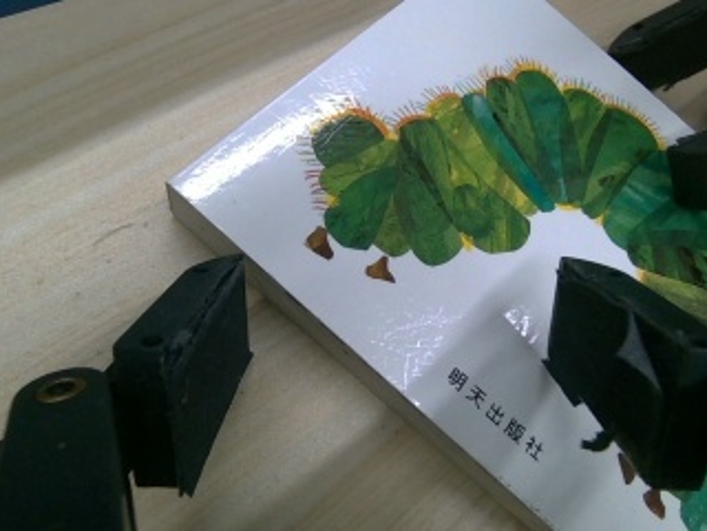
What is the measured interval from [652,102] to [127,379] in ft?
0.527

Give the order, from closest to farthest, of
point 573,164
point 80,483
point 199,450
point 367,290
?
point 80,483, point 199,450, point 367,290, point 573,164

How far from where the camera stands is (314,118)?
10.2cm

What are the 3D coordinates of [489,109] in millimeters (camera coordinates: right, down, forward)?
(37, -42, 128)

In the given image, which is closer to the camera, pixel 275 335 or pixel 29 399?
pixel 29 399

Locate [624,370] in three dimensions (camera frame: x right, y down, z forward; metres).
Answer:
(0.041, 0.016, 0.072)

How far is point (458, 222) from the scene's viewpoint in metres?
0.102

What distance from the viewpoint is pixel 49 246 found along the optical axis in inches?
4.07

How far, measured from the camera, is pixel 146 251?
0.108 meters

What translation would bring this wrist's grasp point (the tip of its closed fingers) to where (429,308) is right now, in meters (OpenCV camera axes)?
(0.004, 0.001, -0.019)

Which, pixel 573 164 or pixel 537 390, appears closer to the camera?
pixel 537 390

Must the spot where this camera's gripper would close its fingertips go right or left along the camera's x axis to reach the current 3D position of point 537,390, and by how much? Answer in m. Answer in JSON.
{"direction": "right", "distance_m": 0.026}

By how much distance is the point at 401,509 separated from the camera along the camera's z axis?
0.333 feet

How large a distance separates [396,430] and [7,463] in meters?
0.075

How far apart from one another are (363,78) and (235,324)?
0.063m

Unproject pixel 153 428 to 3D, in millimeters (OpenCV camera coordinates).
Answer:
(-26, 21, 63)

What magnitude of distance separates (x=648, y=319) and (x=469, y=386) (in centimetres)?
3.4

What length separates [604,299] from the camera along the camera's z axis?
77mm

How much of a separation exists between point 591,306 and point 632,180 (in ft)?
0.233

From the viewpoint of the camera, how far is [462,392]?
0.308 feet

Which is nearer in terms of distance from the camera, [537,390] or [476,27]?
[537,390]

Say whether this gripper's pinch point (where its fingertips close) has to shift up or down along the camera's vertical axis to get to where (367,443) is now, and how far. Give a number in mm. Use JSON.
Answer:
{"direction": "down", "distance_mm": 32}

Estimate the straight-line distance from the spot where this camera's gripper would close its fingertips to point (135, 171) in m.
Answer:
0.069

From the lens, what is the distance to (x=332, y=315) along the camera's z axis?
3.64 inches

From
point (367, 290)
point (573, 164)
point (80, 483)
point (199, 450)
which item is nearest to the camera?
point (80, 483)

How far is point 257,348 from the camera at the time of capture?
4.19 inches

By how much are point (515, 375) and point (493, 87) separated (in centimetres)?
8.0
